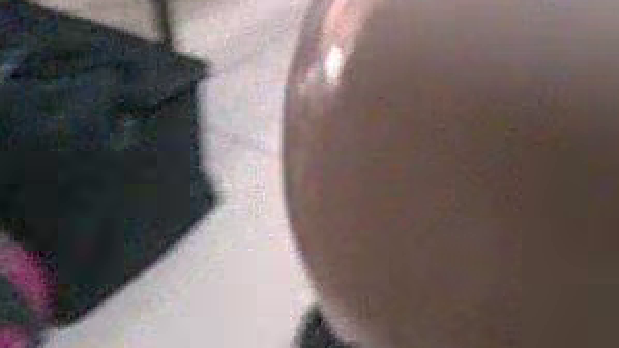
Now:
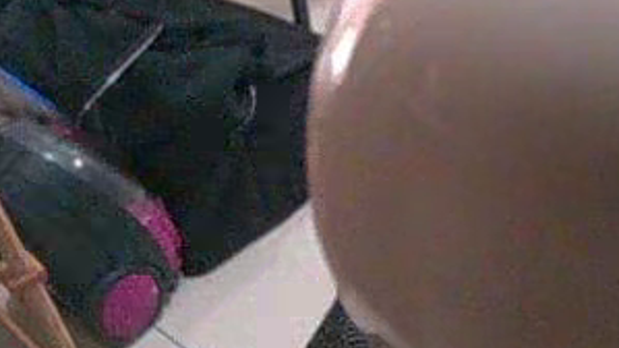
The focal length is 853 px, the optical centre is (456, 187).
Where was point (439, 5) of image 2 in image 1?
moved
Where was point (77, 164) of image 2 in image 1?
out of view
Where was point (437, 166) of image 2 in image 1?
moved
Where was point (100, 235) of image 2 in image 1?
out of view
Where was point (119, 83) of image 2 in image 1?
out of view
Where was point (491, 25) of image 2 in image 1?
moved
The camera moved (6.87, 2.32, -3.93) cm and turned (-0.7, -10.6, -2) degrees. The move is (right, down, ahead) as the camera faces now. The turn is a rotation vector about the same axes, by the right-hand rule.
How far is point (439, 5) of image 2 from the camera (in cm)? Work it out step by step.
Match in image 1: it moved, so can't triangulate
Depth by eye ≈ 5.0 cm
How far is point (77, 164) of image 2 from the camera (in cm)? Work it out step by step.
Match in image 1: out of view, so can't triangulate
Depth by eye ≈ 99.8 cm
